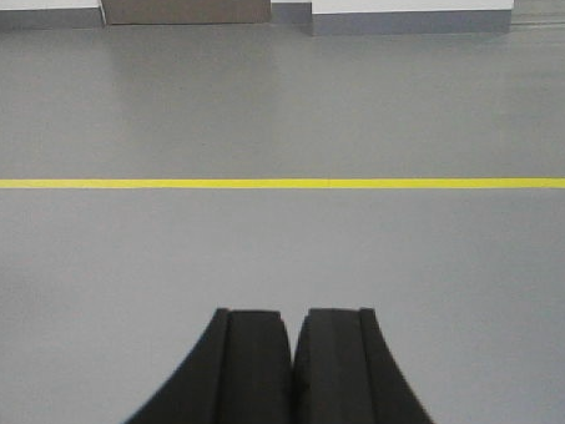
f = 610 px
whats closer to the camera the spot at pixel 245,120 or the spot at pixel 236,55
spot at pixel 245,120
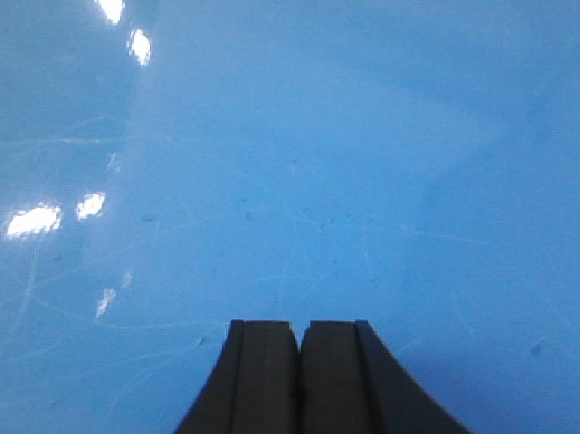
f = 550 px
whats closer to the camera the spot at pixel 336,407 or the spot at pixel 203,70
spot at pixel 336,407
